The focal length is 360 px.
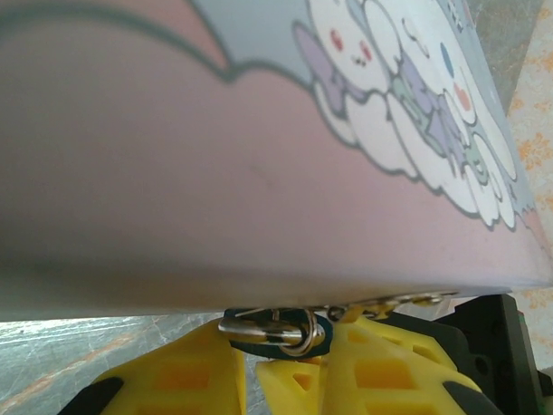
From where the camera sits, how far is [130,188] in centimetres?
3.4

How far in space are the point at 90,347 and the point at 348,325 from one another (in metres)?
0.122

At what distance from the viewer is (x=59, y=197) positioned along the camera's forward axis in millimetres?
30

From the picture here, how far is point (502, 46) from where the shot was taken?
42.8cm

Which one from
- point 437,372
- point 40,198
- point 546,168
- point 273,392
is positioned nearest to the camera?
point 40,198

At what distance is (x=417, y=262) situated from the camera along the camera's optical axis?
6.5 centimetres

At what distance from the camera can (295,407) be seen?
4.37 inches

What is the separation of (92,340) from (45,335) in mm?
19

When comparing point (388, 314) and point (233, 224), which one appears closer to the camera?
point (233, 224)

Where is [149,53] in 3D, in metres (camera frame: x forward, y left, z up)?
(0.036, 0.013, 0.016)

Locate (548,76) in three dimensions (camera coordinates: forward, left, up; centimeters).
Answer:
(55.6, -42.7, 20.6)

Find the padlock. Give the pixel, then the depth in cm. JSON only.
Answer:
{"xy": [279, 338], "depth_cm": 7.3}

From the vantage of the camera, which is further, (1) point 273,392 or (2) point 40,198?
(1) point 273,392

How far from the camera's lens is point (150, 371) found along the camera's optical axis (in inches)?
2.61

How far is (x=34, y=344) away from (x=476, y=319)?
0.177 metres

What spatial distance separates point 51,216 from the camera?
3.0 centimetres

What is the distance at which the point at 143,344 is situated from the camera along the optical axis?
0.562ft

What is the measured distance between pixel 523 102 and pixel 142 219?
27.73 inches

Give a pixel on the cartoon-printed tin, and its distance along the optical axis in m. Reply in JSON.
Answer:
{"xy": [262, 126], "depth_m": 0.046}
